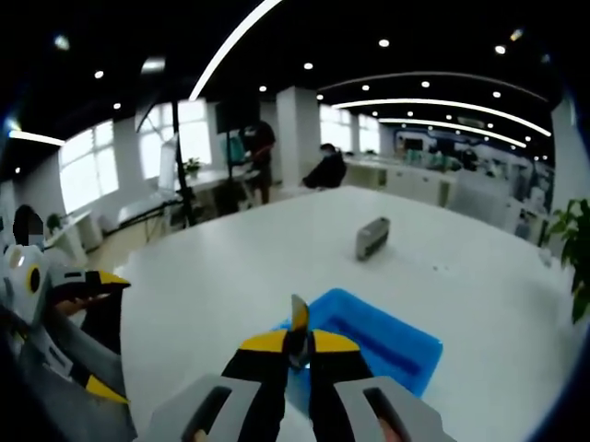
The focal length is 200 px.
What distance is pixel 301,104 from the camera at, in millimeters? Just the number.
3384

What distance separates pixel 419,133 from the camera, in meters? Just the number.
4.126

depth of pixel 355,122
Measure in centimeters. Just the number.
498.6

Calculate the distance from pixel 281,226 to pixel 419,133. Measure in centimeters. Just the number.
569.2

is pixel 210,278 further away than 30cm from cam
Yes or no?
Yes.

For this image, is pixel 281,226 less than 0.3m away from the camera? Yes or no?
No.

